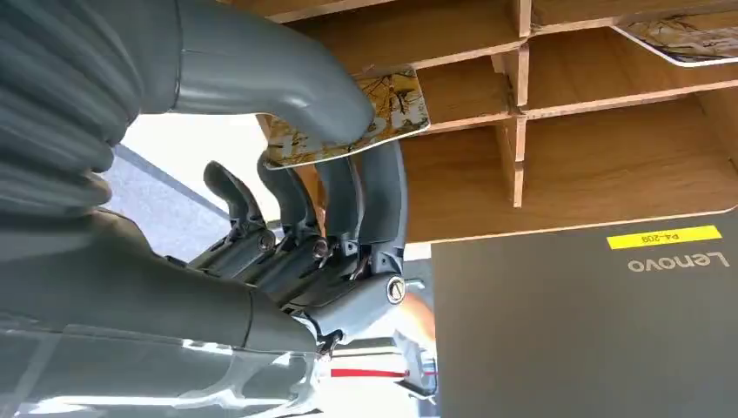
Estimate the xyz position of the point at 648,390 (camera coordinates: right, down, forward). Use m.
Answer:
(0.174, 0.111, 0.232)

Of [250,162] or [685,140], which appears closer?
[685,140]

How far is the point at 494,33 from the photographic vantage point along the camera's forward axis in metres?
0.126

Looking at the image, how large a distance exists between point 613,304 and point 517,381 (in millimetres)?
92

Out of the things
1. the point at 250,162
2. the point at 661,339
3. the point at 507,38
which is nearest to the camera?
the point at 507,38

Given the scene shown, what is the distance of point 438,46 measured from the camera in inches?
5.07

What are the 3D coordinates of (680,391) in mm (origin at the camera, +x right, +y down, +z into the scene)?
(190, 110, 227)

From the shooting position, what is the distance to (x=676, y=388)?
9.00 inches

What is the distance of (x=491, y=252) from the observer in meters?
0.329

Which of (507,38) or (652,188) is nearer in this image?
(507,38)

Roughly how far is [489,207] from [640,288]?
0.172 m

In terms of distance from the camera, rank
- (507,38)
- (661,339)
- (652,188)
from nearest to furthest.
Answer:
(507,38) < (652,188) < (661,339)

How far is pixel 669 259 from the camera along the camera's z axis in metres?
0.281

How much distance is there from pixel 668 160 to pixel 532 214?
2.76 inches

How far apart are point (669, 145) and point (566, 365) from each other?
155 millimetres

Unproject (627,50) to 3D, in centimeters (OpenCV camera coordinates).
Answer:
(10.3, -6.4, 14.8)

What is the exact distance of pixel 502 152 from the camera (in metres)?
0.192

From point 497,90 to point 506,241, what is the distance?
20.6 cm

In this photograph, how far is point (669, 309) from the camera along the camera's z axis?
0.259 metres

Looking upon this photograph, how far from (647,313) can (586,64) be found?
203mm

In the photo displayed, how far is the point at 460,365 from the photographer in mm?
273

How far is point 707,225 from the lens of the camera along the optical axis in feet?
0.955

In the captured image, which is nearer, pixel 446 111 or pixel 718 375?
pixel 446 111
